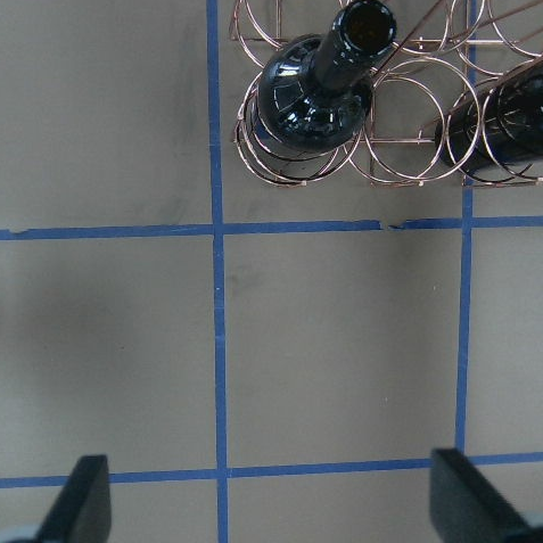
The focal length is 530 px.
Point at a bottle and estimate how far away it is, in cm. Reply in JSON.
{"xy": [317, 88], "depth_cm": 28.8}
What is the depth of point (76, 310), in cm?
48.9
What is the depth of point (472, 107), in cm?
39.7
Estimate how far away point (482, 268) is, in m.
0.503
